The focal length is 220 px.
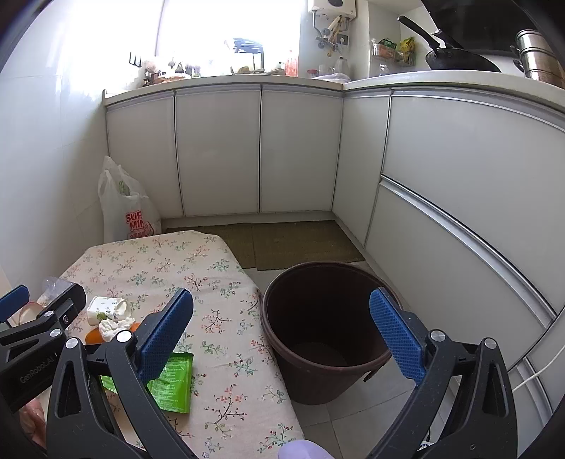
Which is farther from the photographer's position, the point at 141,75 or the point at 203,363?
the point at 141,75

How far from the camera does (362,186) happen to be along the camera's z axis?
0.859m

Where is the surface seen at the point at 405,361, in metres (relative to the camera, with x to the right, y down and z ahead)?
(0.049, 0.053, 0.066)

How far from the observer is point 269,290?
381 millimetres

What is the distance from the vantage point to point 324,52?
117.8 cm

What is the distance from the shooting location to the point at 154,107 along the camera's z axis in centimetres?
76.3

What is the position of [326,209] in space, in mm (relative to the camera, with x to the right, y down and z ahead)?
(247, -115, 1204)

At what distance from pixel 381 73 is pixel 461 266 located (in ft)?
3.901

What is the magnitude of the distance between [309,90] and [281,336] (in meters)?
1.004

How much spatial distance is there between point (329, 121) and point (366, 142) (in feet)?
0.885

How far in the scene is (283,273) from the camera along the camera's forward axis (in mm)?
424

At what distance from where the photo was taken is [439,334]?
0.062 meters

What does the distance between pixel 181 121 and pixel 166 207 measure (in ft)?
1.453

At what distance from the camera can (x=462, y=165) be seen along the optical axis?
1.191 ft

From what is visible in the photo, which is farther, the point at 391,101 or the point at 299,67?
the point at 299,67

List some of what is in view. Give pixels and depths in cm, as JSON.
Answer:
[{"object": "floor bag", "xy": [129, 208], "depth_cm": 78.7}, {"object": "bin", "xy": [325, 328], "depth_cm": 53.5}]

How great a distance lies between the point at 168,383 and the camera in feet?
0.701

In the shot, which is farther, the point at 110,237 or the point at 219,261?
the point at 110,237
